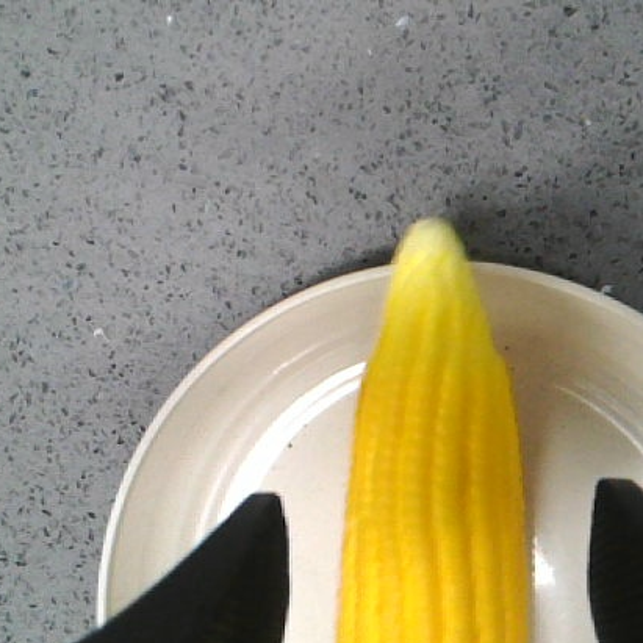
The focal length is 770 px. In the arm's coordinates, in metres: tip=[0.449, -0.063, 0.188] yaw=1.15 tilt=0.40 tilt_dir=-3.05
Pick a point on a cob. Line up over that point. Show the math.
Cob: at (432, 621)
Spot straight below the gripper: (479, 472)
Gap right in the picture ≈ -0.009 m
Gap up in the picture ≈ -0.031 m
Picture right, in the arm's axes = (cos(yaw), sin(yaw)) = (cos(1.15), sin(1.15)) = (0.408, 0.913)
Picture up, in the arm's axes = (-sin(yaw), cos(yaw)) = (-0.913, 0.408)
Move = gap right * picture right + gap up * picture up = -0.009 * (0.408, 0.913) + (-0.031) * (-0.913, 0.408) = (0.025, -0.021) m
Target = tip + move = (0.449, -0.063) + (0.025, -0.021) = (0.474, -0.084) m
Length of the move = sqrt(0.025^2 + (-0.021)^2) = 0.033 m
Already lined up (within 0.02 m)? 0.033 >= 0.02, so no
